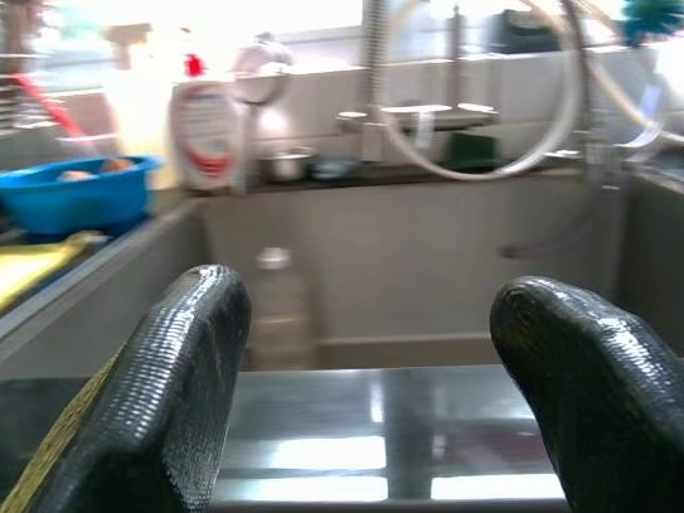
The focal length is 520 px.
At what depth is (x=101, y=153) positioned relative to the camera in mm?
659

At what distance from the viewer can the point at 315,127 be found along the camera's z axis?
65.4 cm

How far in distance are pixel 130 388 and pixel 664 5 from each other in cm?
54.7

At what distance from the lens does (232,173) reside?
0.630 meters

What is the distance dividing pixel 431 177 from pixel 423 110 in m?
0.078

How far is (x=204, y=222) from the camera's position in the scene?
63.8 centimetres

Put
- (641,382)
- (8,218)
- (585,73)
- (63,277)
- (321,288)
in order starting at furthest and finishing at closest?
(321,288) > (8,218) > (585,73) > (63,277) > (641,382)

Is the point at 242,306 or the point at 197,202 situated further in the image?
the point at 197,202

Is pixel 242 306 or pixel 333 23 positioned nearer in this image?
pixel 242 306

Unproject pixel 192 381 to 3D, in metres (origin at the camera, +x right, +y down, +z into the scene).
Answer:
(-0.020, 0.016, 0.066)

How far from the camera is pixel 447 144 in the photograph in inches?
25.04

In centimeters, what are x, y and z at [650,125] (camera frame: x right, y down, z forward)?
(32.3, -13.7, 52.9)

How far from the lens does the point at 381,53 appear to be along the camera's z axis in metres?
0.580

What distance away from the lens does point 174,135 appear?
2.035ft

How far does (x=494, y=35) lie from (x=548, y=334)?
0.667 m

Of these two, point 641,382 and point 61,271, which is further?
point 61,271

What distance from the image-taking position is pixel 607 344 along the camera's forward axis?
68 millimetres

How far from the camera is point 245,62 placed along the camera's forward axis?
62.7cm

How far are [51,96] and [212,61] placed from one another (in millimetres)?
216

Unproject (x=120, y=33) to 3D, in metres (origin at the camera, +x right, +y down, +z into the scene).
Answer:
(-0.268, -0.270, 0.615)

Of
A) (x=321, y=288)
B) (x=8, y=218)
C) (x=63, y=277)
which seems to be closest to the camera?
(x=63, y=277)

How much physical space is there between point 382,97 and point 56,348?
0.423 metres
